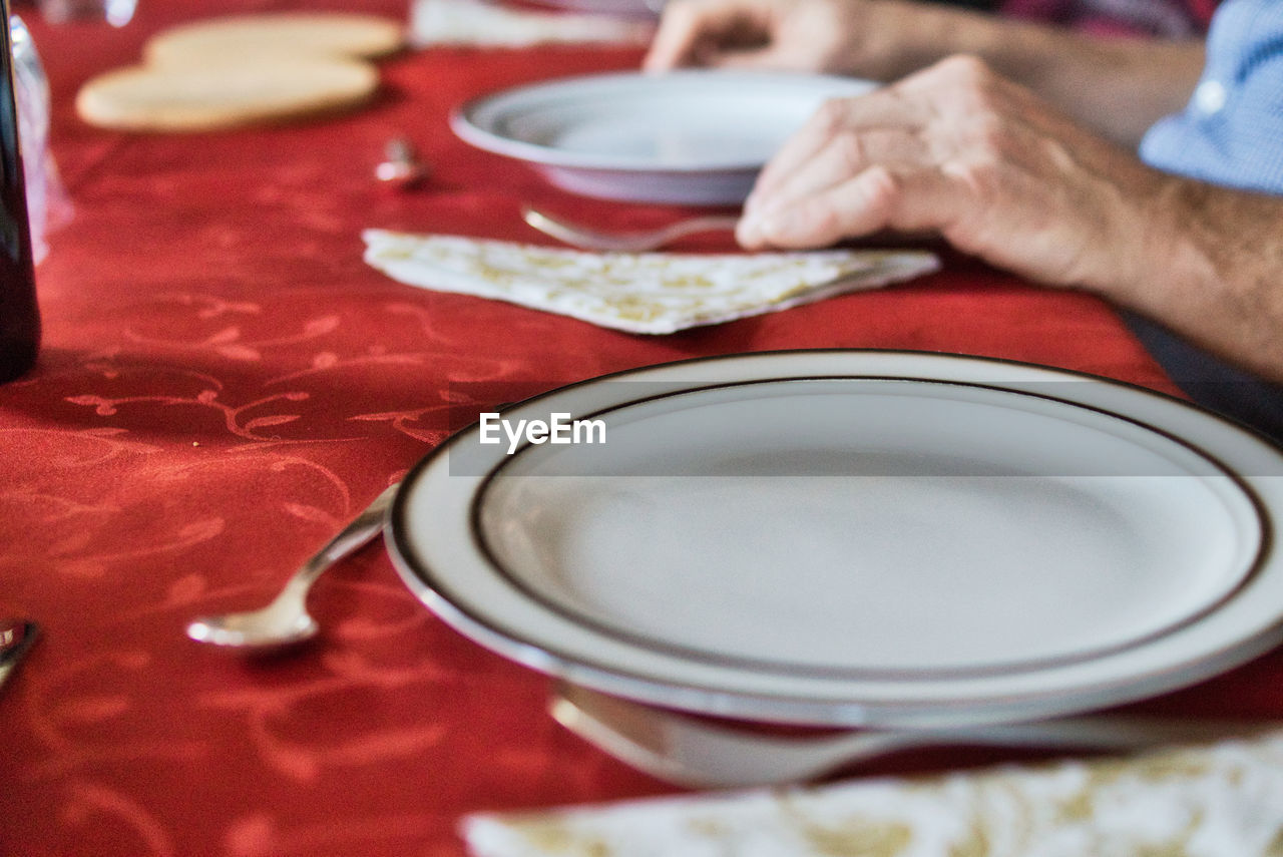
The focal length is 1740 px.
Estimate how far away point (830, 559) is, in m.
0.50
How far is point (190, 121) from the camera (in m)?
0.96
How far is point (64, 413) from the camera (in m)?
0.59
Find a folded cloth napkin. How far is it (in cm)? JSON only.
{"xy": [637, 280], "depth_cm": 69.8}
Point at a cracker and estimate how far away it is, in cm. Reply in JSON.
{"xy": [225, 92], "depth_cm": 103.2}
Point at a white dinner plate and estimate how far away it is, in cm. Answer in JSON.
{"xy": [651, 128], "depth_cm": 93.8}
